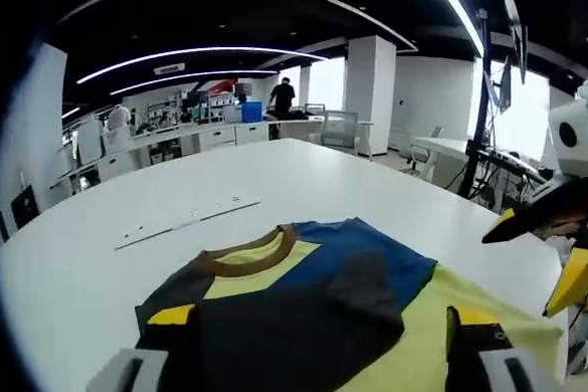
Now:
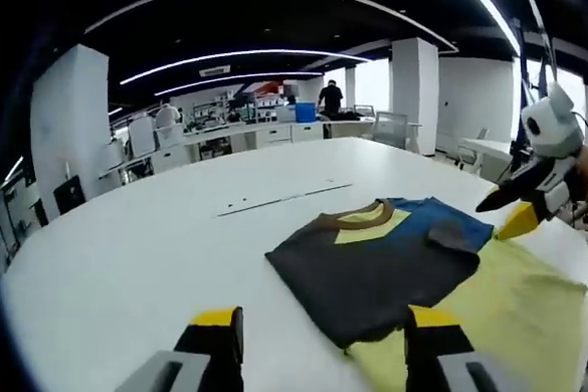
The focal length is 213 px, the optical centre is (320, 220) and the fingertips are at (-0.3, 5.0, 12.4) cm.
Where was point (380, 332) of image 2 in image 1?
out of view
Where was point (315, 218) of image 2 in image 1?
[195, 257]
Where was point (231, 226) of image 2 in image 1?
[119, 264]
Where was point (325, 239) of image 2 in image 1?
[195, 291]
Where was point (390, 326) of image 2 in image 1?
out of view
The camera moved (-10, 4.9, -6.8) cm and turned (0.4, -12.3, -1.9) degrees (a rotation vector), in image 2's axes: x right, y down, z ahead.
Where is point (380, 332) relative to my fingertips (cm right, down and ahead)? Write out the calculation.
In image 1: out of view, so can't triangulate
Estimated depth ≈ 15.7 cm
Right of the camera ≈ 5.0 cm
Down from the camera ≈ 9.5 cm
From the fingertips = (right, down, depth) − fingertips = (5.0, 9.5, 15.7) − (-0.3, 5.0, 12.4) = (5.3, 4.5, 3.3) cm
Between the fingers? no
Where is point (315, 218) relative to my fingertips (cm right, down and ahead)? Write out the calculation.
In image 1: (195, 257)
Lens distortion: too large to triangulate
Estimated depth ≈ 33.9 cm
Right of the camera = (x − centre x) × depth / focal length = (315 − 320) × 33.9 / 213 = -0.8 cm
Down from the camera = (y − centre y) × depth / focal length = (218 − 220) × 33.9 / 213 = -0.3 cm
From the fingertips = (right, down, depth) − fingertips = (-0.8, -0.3, 33.9) − (-0.3, 5.0, 12.4) = (-0.5, -5.3, 21.5) cm
Between the fingers? no
